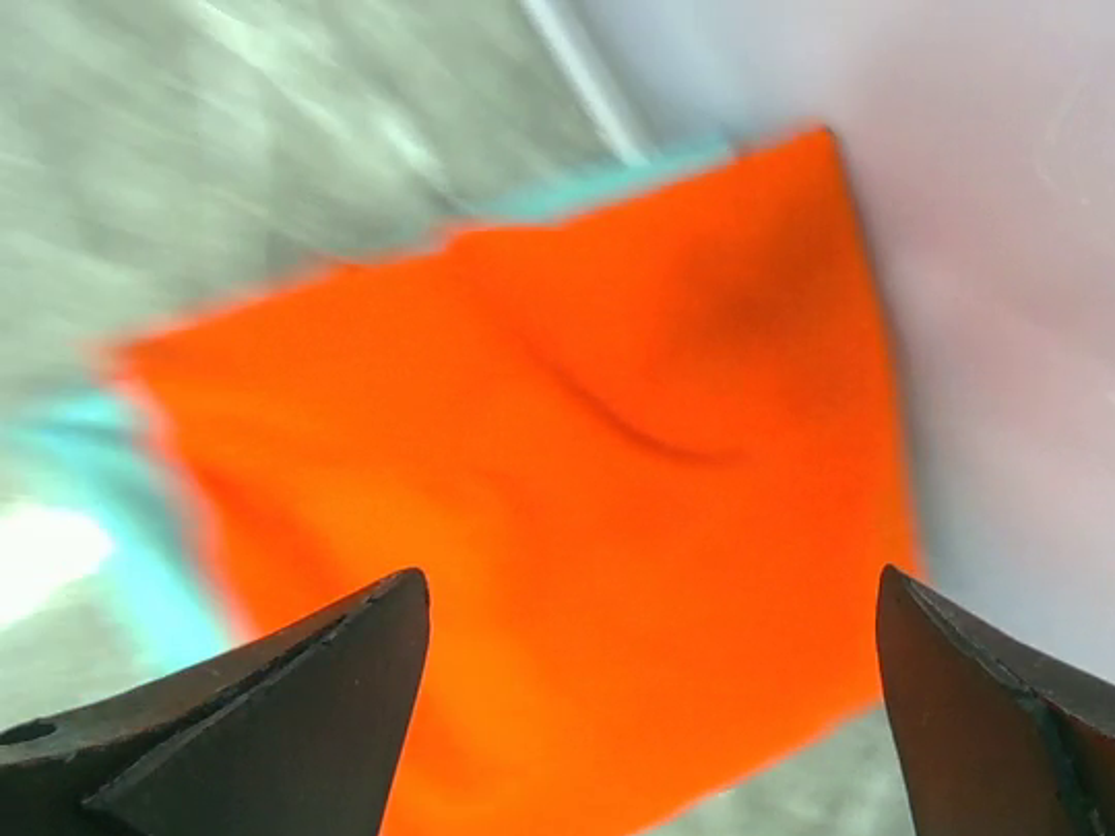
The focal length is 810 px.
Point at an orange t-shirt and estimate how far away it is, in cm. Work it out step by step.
Position in the image: (558, 496)
Opposite edges: (465, 230), (672, 814)
Size in the image = sqrt((672 - 465)**2 + (814 - 230)**2) = 620 px
True size ~ 20.9 cm
Depth = focal length * true size / size in the image = 810 * 20.9 / 620 = 27.3 cm
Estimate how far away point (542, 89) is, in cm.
27.6
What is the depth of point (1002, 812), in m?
0.090
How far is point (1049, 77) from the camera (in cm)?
16.0
